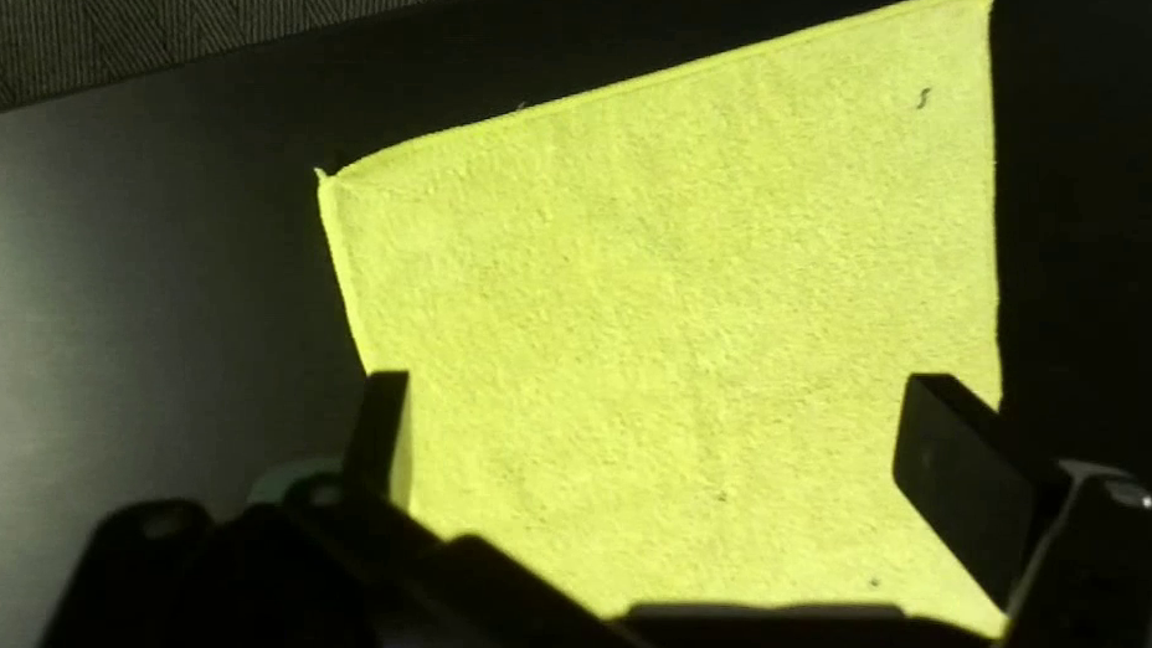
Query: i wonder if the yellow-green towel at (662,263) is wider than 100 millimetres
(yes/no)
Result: Yes.
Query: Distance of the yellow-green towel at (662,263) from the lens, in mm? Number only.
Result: 436
